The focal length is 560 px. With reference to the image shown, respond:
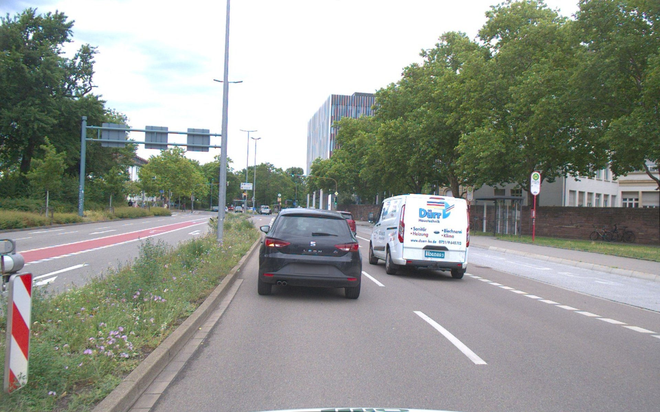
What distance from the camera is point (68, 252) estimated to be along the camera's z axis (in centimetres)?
1795

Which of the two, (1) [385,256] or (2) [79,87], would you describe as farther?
(2) [79,87]

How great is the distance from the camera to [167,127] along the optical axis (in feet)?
147

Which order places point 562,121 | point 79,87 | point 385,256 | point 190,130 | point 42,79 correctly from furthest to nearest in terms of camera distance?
point 79,87 > point 42,79 > point 190,130 > point 562,121 > point 385,256

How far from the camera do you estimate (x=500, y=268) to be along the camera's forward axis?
17765 mm

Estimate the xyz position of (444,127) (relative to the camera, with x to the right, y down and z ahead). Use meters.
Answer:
(9.56, -6.24, 48.40)

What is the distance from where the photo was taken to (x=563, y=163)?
4691 cm

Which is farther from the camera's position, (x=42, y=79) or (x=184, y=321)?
(x=42, y=79)

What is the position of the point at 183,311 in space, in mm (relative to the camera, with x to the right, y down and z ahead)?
(-1948, 1332, 7107)

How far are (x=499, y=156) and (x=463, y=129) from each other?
524 centimetres

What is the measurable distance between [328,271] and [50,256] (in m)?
12.1

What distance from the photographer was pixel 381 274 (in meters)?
13.6

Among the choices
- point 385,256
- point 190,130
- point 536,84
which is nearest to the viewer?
point 385,256

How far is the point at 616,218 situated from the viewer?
3798 cm

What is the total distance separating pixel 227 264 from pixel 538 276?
28.4ft

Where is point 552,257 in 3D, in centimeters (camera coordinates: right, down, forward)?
(804, 195, 2054)

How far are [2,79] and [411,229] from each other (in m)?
51.0

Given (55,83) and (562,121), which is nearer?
(562,121)

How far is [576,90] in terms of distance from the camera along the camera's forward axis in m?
33.7

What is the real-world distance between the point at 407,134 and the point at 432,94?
4.32 meters

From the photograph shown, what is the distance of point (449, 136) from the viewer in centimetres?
4725

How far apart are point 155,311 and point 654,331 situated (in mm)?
6677

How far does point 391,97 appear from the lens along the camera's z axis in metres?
51.2
